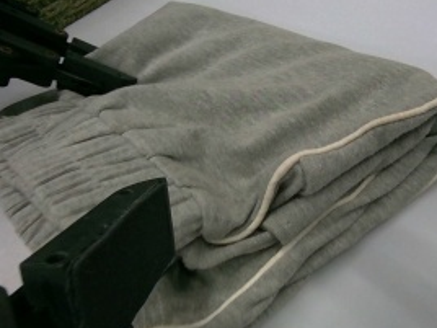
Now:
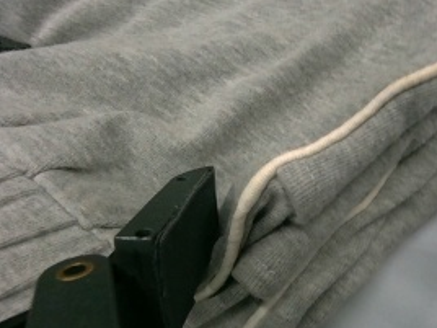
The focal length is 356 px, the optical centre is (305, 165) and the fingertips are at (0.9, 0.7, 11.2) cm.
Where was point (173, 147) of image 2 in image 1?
[235, 150]
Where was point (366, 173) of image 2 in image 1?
[351, 172]
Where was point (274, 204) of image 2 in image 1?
[294, 180]
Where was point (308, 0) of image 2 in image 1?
[330, 68]
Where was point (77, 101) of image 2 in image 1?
[174, 118]
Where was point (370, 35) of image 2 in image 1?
[367, 94]
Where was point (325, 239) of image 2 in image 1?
[323, 213]
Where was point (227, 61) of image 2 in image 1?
[273, 101]
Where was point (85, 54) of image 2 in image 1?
[186, 90]
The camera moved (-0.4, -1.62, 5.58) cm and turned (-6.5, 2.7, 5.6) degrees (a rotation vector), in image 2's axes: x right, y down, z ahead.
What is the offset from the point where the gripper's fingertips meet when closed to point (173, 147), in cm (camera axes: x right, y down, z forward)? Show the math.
In image 1: (235, 150)
Lens distortion: small
With the camera's turn undone = (235, 150) rotated by (6.5, -2.7, -5.6) degrees = (213, 117)
Shift in x = 213 − 173 = 40 px
Pixels from centre = 213 − 305 = -92 px
Depth = (focal length × move right − pixels from centre × move ahead) / shift = (356 × (-0.4) − (-92) × 5.58) / 40 = (-142.4 − (-513.36)) / 40 = 370.96 / 40 = 9.3 cm
Right of the camera = (x − centre x) × depth / focal length = (173 − 305) × 9.3 / 356 = -3.4 cm
Down from the camera = (y − centre y) × depth / focal length = (147 − 165) × 9.3 / 356 = -0.5 cm
Offset = (right, down, depth) − fingertips = (-3.4, -0.5, 9.3) − (0.9, 0.7, 11.2) = (-4.3, -1.2, -1.9) cm
Between the fingers? maybe
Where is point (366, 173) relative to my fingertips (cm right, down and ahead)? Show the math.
In image 1: (351, 172)
Lens distortion: small
With the camera's turn undone = (351, 172) rotated by (6.5, -2.7, -5.6) degrees = (333, 128)
Shift in y = 128 − 173 = -45 px
Pixels from centre = 128 − 165 = -37 px
Depth = (focal length × move down − pixels from centre × move ahead) / shift = (356 × (-1.62) − (-37) × 5.58) / (-45) = (-576.72 − (-206.46)) / (-45) = -370.26 / (-45) = 8.2 cm
Right of the camera = (x − centre x) × depth / focal length = (366 − 305) × 8.2 / 356 = 1.4 cm
Down from the camera = (y − centre y) × depth / focal length = (173 − 165) × 8.2 / 356 = 0.2 cm
Offset = (right, down, depth) − fingertips = (1.4, 0.2, 8.2) − (0.9, 0.7, 11.2) = (0.5, -0.5, -3.0) cm
Between the fingers? maybe
